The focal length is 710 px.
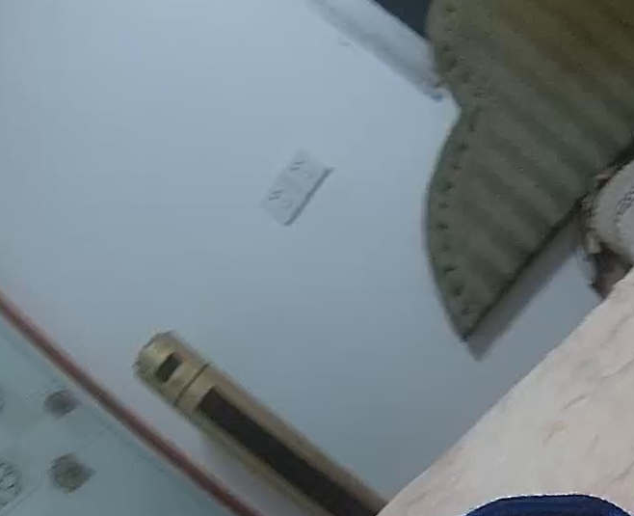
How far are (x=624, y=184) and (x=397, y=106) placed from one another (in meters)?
0.573

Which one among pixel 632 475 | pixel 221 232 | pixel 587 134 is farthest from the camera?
pixel 221 232

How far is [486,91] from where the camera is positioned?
1.506 meters

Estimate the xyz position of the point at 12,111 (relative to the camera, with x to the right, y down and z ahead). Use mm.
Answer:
(-836, -419, 1812)

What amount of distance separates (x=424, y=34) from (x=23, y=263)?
46.56 inches

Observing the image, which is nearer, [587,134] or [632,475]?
[632,475]

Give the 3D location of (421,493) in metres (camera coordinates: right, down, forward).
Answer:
(0.128, 0.295, 0.863)

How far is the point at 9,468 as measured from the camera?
1424 mm

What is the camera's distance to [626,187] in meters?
1.198

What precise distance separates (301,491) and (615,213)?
0.851 meters

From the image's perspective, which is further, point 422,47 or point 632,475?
point 422,47

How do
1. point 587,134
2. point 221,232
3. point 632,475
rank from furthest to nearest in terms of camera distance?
point 221,232 > point 587,134 > point 632,475

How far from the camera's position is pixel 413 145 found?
5.274 ft

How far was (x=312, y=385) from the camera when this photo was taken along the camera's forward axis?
171.8 centimetres

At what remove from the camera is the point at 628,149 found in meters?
1.437

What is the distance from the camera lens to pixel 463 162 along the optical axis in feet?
5.039

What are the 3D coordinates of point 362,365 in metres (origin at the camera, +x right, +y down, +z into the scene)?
(0.107, 0.252, 1.684)

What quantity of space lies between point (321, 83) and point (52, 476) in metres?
1.073

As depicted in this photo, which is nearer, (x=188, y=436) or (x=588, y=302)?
(x=588, y=302)

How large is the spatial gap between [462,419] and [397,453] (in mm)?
184

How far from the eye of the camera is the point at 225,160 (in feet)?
5.605

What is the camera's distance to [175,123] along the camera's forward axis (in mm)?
1724

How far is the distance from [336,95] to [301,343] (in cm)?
59.0
